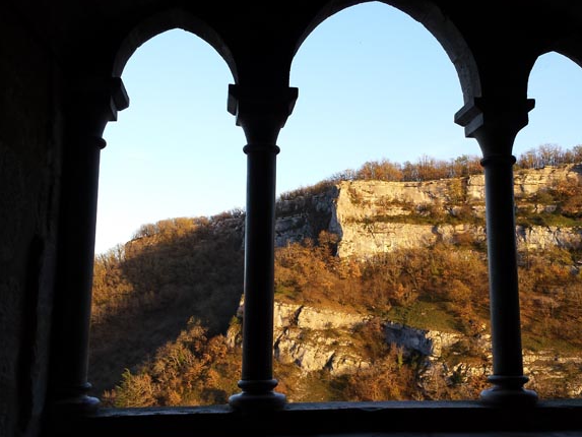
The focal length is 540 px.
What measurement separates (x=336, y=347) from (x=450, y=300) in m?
4.57

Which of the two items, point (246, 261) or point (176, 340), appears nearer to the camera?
point (246, 261)

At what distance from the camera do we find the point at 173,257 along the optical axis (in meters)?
16.5

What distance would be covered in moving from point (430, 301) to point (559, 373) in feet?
17.8

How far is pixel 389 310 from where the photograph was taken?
65.7 feet

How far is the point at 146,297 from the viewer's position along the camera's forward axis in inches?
635

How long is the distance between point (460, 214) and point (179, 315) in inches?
500

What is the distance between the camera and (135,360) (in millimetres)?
17114

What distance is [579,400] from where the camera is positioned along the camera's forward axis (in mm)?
3462

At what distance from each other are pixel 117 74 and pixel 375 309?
18.0 meters

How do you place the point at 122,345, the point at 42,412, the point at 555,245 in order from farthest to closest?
the point at 555,245, the point at 122,345, the point at 42,412

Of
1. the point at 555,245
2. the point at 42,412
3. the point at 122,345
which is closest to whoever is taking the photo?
the point at 42,412

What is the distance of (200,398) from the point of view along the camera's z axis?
1459cm

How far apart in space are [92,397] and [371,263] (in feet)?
60.2

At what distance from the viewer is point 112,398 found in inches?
636

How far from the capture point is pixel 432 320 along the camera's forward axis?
1891 cm

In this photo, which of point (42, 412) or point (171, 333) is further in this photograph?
point (171, 333)

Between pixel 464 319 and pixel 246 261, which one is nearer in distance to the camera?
pixel 246 261

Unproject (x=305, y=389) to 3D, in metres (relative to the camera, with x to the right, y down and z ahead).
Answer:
(0.44, 5.18, 16.30)

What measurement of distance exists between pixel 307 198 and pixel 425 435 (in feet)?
64.5

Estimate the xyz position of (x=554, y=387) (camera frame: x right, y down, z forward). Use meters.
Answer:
(7.69, 4.95, 15.32)

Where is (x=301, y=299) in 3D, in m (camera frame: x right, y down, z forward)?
(0.35, 2.76, 18.46)

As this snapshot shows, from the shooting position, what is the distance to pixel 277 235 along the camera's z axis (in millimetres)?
21806
